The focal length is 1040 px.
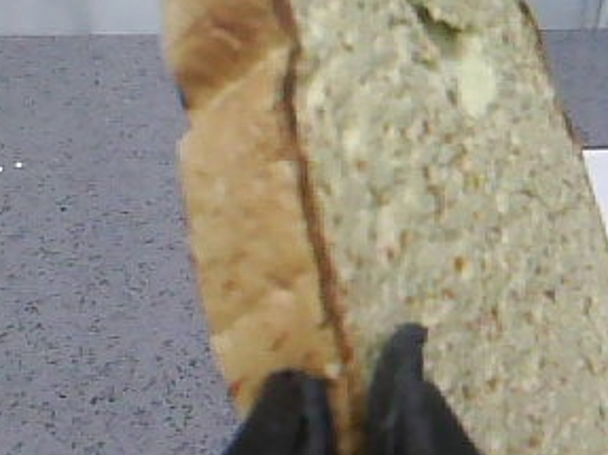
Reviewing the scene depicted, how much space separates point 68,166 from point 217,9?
0.48 meters

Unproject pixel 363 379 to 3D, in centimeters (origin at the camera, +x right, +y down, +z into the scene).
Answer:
(0.7, 1.8, 12.0)

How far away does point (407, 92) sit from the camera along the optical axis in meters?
0.14

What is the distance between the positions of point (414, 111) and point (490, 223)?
2.3cm

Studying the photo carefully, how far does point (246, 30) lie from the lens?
0.13 m

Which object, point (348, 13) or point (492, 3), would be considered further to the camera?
point (492, 3)

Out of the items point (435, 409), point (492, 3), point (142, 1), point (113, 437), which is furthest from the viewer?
point (142, 1)

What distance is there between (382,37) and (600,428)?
0.251 ft

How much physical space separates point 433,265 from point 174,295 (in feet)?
1.21

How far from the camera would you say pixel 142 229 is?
0.54 meters

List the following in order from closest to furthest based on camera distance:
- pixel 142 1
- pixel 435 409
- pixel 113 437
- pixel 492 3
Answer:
pixel 435 409 → pixel 492 3 → pixel 113 437 → pixel 142 1

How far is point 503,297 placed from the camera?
0.15m

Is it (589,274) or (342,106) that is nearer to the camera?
(342,106)

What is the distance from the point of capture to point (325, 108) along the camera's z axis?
12.7cm

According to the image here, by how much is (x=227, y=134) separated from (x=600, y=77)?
60.4 centimetres

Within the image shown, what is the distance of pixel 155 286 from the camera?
50.4 centimetres

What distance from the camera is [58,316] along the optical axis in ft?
1.60

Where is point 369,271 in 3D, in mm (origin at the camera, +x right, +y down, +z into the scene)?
(8, 5, 127)

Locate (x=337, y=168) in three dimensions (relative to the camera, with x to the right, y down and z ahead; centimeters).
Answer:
(0.4, -0.7, 12.7)

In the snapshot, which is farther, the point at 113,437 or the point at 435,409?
the point at 113,437

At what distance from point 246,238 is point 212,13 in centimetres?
2.8

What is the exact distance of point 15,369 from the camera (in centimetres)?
45.7

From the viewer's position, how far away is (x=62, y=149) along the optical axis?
2.008ft
